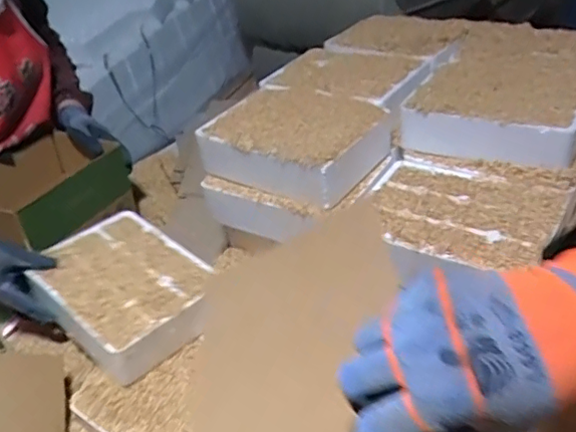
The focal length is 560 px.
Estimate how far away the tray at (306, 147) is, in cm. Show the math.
Opposite edges: (214, 119), (376, 165)
Physical size ≈ 25.6 cm
Apparent size = sqrt((376 - 214)^2 + (165 - 119)^2) = 168 px
Depth = focal length * physical size / apparent size = 560 * 25.6 / 168 = 85.3 cm
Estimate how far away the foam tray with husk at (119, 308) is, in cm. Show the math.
Opposite edges: (84, 230), (177, 350)
Physical size ≈ 21.9 cm
Apparent size = sqrt((177 - 84)^2 + (350 - 230)^2) = 152 px
Depth = focal length * physical size / apparent size = 560 * 21.9 / 152 = 80.7 cm
